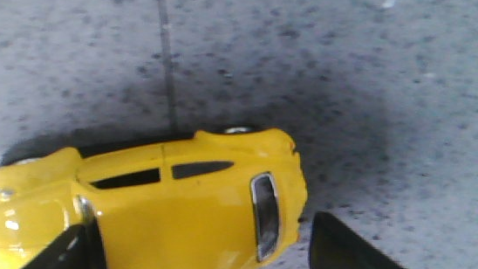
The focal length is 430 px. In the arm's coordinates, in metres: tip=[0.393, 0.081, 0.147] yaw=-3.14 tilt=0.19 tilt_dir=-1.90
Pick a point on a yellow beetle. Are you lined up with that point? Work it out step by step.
Yellow beetle: at (194, 213)
Going straight down, the gripper lands at: (207, 252)
Gap right in the image ~ -0.003 m
Gap up in the image ~ 0.012 m
Image right, in the arm's axes = (cos(yaw), sin(yaw)) = (cos(-3.14), sin(-3.14)) = (-1.000, -0.002)
Image up, in the arm's axes = (-sin(yaw), cos(yaw)) = (0.002, -1.000)
Move = gap right * image right + gap up * image up = -0.003 * (-1.000, -0.002) + 0.012 * (0.002, -1.000) = (0.003, -0.012) m
New position = tip + move = (0.393, 0.081) + (0.003, -0.012) = (0.396, 0.069) m
Length of the move = sqrt(0.003**2 + (-0.012)**2) = 0.012 m
Lined up (within 0.02 m)? 0.012 < 0.02, so yes
